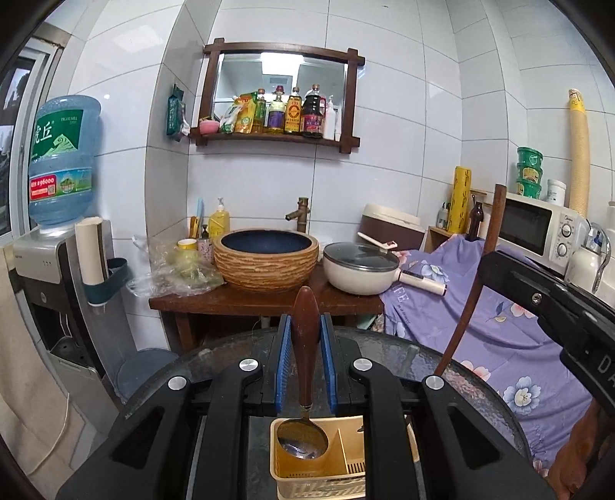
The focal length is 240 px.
**From where this photo was taken, how far away is the cream lidded pot located at (361, 269)? Reply in plain English.**
The cream lidded pot located at (361, 269) sits 73.4 centimetres from the camera.

**Can you tell me which is farther away, point (350, 89) or the ribbed wooden-look basin located at (265, 257)? Reply in plain English.**
Between point (350, 89) and the ribbed wooden-look basin located at (265, 257), the more distant from the lens is point (350, 89).

**Compute the depth of point (371, 233) in camera coordinates. Reply in plain English.**
The camera's distance to point (371, 233) comes out to 96.9 centimetres.

**Measure how much further back point (386, 194) is relative to point (140, 89). Reply in plain English.**
Relative to the camera, point (386, 194) is deeper than point (140, 89) by 66.9 centimetres.

**Between the ribbed wooden-look basin located at (265, 257) and the cream lidded pot located at (361, 269), what's the distance? Reply in plain English.**
The real-world distance between the ribbed wooden-look basin located at (265, 257) and the cream lidded pot located at (361, 269) is approximately 29.9 centimetres.

**Calculate the distance from point (386, 194) to point (140, 89). Reply in plain English.**
Between point (386, 194) and point (140, 89), the distance is 117.3 centimetres.

**What depth would a depth sensor at the camera report for point (339, 259)? Reply in plain English.**
The distance from the camera to point (339, 259) is 77.6 centimetres.

**Are the camera and point (163, 193) more than 100 centimetres apart?**
no

